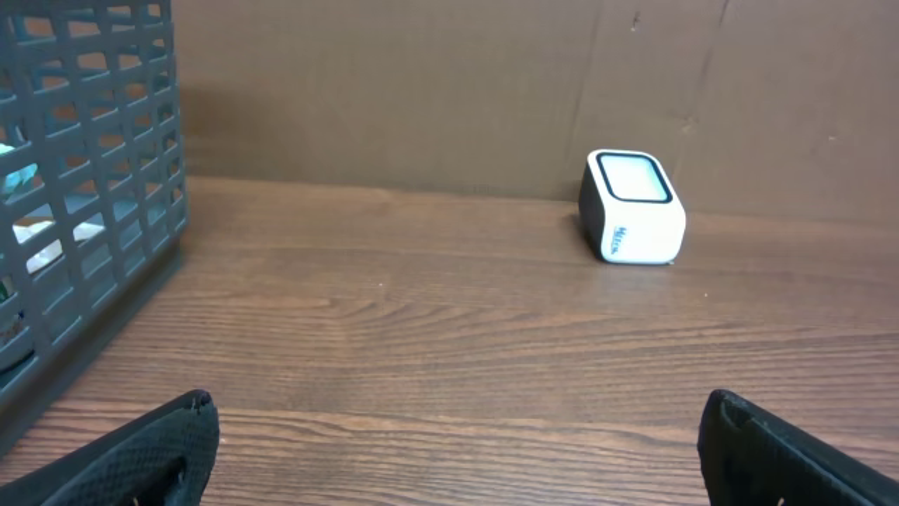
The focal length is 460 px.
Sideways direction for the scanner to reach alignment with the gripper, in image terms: left.
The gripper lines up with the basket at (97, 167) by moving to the left.
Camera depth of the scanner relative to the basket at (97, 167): farther.
